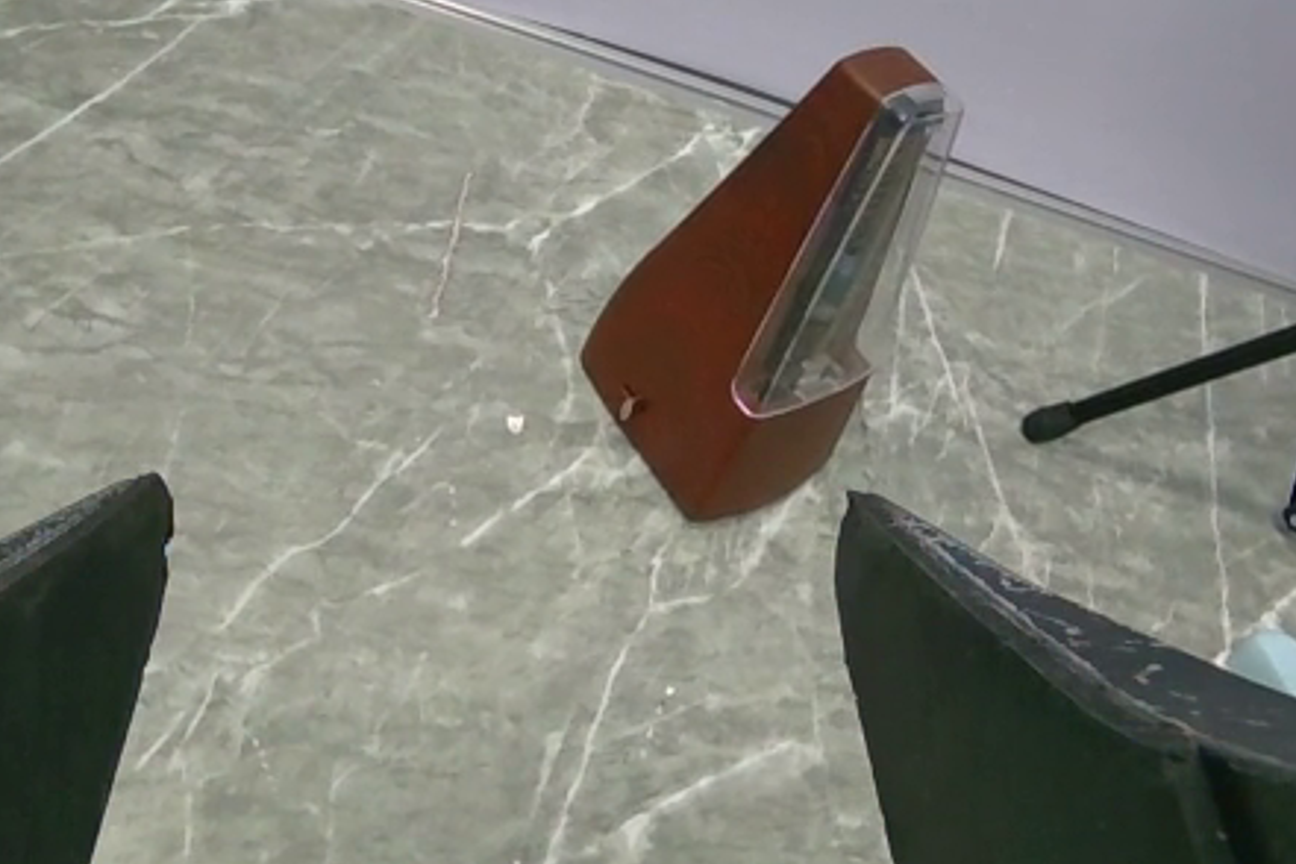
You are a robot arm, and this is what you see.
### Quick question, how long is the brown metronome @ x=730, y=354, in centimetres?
18.9 centimetres

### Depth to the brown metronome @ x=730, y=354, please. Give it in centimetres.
46.9 centimetres

